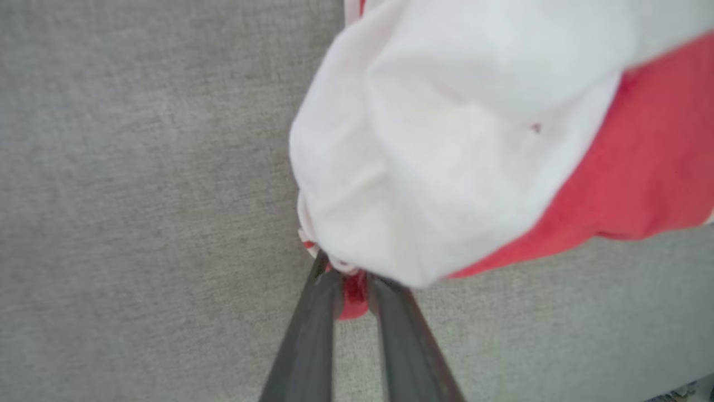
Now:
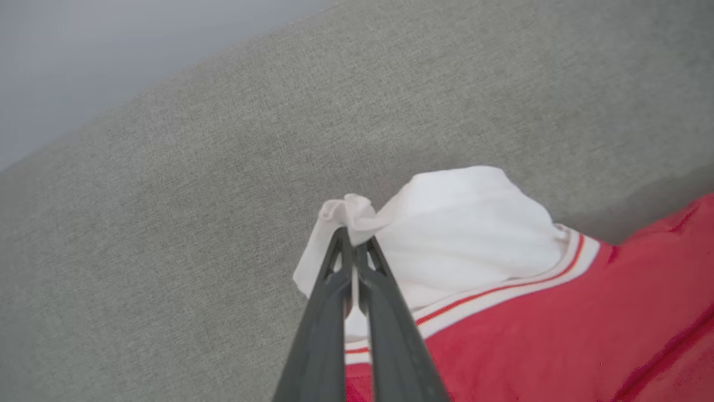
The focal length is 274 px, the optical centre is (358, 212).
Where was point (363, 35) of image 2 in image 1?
out of view
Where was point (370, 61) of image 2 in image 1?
out of view
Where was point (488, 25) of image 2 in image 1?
out of view
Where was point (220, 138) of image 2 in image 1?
out of view
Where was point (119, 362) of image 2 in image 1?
out of view
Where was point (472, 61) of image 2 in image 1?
out of view
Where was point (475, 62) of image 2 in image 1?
out of view
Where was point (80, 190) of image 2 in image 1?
out of view
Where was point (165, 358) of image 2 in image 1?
out of view
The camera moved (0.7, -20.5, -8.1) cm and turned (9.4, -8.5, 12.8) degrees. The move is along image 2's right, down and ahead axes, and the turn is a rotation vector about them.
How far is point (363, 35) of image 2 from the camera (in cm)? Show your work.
Same point in image 1: out of view, so can't triangulate
Depth by eye ≈ 19.8 cm
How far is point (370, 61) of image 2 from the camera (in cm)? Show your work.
Same point in image 1: out of view, so can't triangulate
Depth by eye ≈ 19.5 cm
